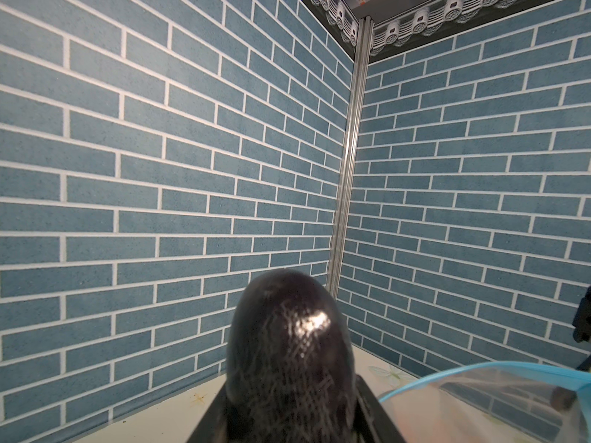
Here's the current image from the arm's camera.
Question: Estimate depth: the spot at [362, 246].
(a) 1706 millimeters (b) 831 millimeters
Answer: b

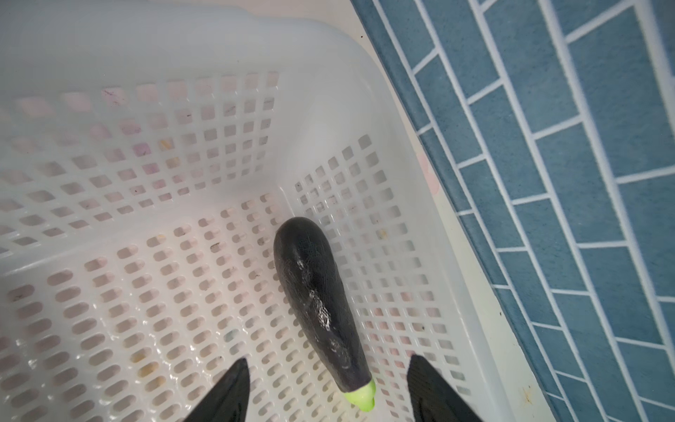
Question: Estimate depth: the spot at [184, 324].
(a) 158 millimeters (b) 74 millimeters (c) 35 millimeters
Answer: a

